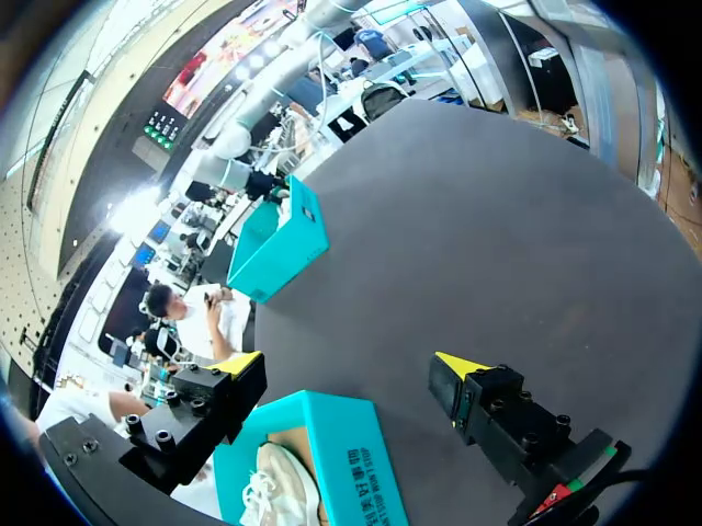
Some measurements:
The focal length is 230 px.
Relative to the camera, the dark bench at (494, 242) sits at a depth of 12.9 inches.
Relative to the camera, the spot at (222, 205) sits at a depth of 217.3 inches.
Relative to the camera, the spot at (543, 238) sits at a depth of 10.5 inches.
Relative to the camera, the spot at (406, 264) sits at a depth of 16.9 inches.
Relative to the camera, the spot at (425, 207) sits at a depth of 18.6 inches.
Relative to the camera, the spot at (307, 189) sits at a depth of 32.6 inches.
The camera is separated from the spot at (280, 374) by 19.4 inches.
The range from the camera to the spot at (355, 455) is 8.5 inches.
